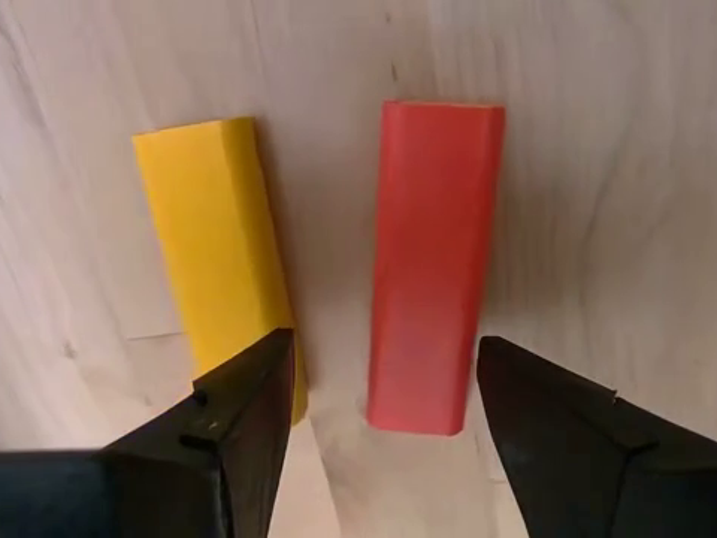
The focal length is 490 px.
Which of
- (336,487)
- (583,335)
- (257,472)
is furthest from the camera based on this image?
(336,487)

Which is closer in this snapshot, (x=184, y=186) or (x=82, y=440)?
(x=184, y=186)

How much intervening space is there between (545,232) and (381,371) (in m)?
0.05

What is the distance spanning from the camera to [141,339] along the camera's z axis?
136mm

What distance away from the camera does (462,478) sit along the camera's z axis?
0.452ft

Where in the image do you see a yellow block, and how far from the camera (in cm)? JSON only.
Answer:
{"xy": [220, 238], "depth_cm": 10.6}

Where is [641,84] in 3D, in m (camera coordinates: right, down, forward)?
(0.059, -0.038, 0.100)

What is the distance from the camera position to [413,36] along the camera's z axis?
4.03 inches

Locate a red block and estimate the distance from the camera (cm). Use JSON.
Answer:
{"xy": [433, 262], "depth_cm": 10.0}

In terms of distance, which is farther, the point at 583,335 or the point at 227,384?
the point at 583,335

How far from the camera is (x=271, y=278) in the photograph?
4.41 inches

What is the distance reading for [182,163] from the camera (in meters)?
0.10

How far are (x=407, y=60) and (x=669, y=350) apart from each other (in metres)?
0.09

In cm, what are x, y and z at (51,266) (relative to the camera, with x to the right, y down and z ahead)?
(-8.5, -0.1, 13.1)

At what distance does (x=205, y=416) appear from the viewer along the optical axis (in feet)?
0.22

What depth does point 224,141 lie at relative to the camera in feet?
0.33

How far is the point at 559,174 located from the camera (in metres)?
0.11

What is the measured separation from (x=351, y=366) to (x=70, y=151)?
9.0 cm

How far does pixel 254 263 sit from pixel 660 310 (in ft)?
0.32
